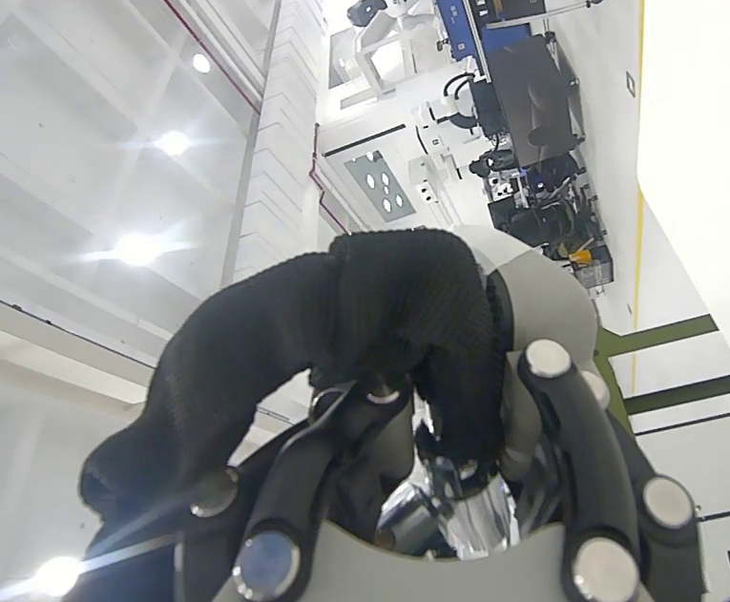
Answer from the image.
If you measured straight from the spot at x=60, y=2 to the spot at x=176, y=405 with a ruler, what would you get? Answer in a sentence.

The distance from the spot at x=60, y=2 to the spot at x=176, y=405 is 475 centimetres.

depth of the spot at x=176, y=405
Answer in a sentence.

From the viewpoint of this photo, the spot at x=176, y=405 is 8 centimetres away.

How far is the spot at x=147, y=250 from the spot at x=306, y=64? Answer in a sentence.

The distance separating the spot at x=147, y=250 and the spot at x=306, y=64 is roughly 300 centimetres.

